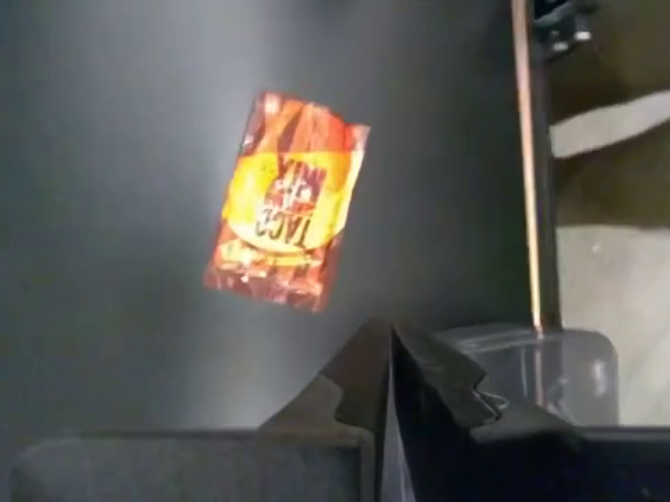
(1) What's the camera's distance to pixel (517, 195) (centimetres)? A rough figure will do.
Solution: 34 cm
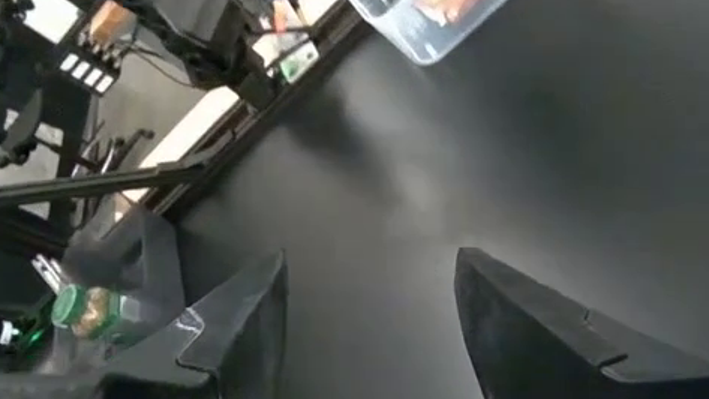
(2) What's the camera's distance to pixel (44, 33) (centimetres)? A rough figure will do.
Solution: 175 cm
